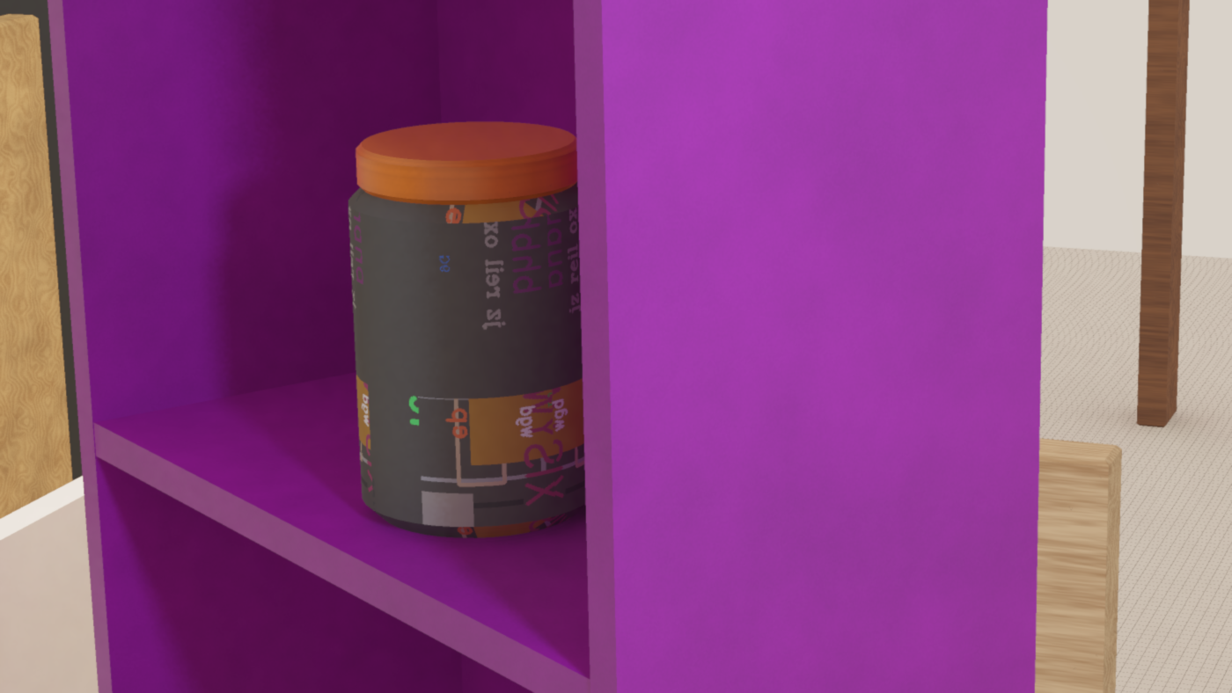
I'm trying to tell which is farther from the camera, the surface at (61,273) or the jar at (469,327). Tell me briefly.
Answer:
The surface at (61,273) lies farther out.
Estimate, in the real 3D scene, the distance from the surface at (257,565) to the surface at (641,661). Tell me briefly.
Answer:
I get 37.7 cm.
Work out whether the surface at (351,178) or the surface at (755,682) is the more distant one. Tell me briefly.
Answer:
The surface at (351,178), it's more distant.
Using depth, how far is the surface at (186,492) from the jar at (469,327)? Tell me briefly.
Answer:
Estimated: 16.9 cm.
Check whether the distance from the camera to the surface at (257,565) is below 47 cm. Return a boolean.
Answer:
False
Order the surface at (641,661) and the surface at (407,667) by distance to the camera: which is closest? Tell me briefly.
Answer:
The surface at (641,661) is closer.
Find the depth of the surface at (186,492). Tell me briefly.
Answer:
That's 103.4 cm.
